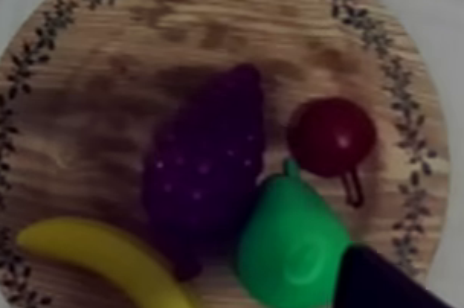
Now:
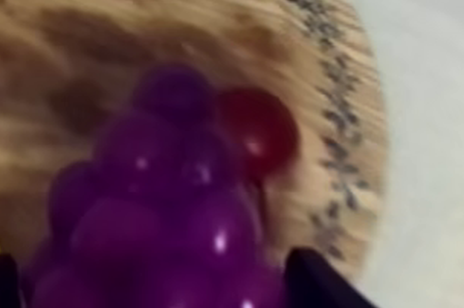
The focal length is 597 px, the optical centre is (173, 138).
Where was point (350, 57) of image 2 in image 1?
[402, 57]
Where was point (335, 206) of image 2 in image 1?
[415, 175]
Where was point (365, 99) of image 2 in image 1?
[420, 88]
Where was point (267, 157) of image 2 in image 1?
[354, 149]
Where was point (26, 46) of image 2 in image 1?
[153, 103]
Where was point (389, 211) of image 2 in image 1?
[457, 170]
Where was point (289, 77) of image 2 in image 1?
[359, 83]
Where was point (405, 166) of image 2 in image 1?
[463, 132]
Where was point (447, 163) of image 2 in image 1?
out of view
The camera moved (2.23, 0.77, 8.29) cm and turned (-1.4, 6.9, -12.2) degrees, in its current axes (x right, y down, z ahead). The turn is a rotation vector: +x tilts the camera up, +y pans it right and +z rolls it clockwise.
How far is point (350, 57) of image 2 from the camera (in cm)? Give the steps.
Match in image 1: (402, 57)
Lens distortion: too large to triangulate
Depth by eye ≈ 28.7 cm
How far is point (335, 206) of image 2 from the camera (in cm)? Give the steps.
Match in image 1: (415, 175)
Lens distortion: too large to triangulate
Depth by eye ≈ 27.9 cm
